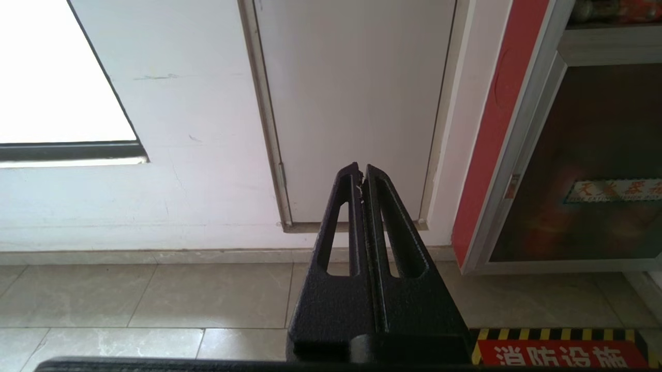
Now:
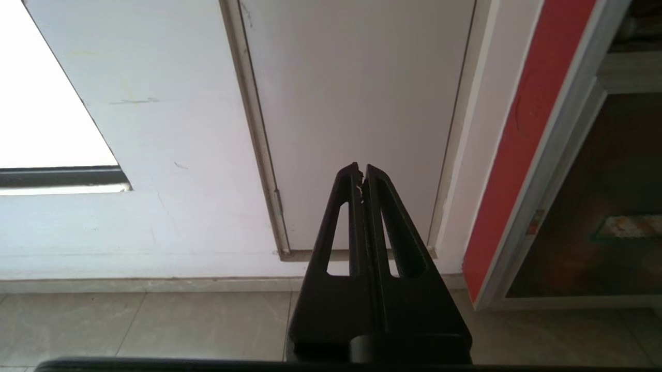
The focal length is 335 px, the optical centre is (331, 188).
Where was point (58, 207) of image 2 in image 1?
[80, 179]
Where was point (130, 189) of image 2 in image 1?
[147, 161]
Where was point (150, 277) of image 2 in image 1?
[161, 249]
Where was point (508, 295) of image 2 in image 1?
[491, 259]
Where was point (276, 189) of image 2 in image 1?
[280, 162]
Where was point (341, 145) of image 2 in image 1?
[340, 120]
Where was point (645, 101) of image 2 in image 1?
[599, 73]
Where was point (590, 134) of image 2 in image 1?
[556, 103]
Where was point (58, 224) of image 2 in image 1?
[78, 196]
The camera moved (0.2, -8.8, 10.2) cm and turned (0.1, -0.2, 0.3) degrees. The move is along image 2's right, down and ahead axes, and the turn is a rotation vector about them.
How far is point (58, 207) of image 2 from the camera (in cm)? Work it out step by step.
Match in image 1: (80, 179)
Lens distortion: small
With the camera's turn undone = (80, 179) rotated by (-0.1, 0.2, -0.3) degrees = (82, 181)
Shift in y = 181 − 207 = -26 px
Pixels from centre = 181 − 188 = -7 px
Depth = (focal length × move down − pixels from centre × move ahead) ÷ shift = (335 × (-8.8) − (-7) × 10.2) ÷ (-26) = (-2948 − (-71.4)) ÷ (-26) = -2876.6 ÷ (-26) = 110.6 cm
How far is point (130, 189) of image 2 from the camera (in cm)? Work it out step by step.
Match in image 1: (147, 161)
Lens distortion: small
With the camera's turn undone = (147, 161) rotated by (-0.1, 0.2, -0.3) degrees = (148, 163)
Shift in y = 163 − 189 = -26 px
Pixels from centre = 163 − 188 = -25 px
Depth = (focal length × move down − pixels from centre × move ahead) ÷ shift = (335 × (-8.8) − (-25) × 10.2) ÷ (-26) = (-2948 − (-255)) ÷ (-26) = -2693 ÷ (-26) = 103.6 cm
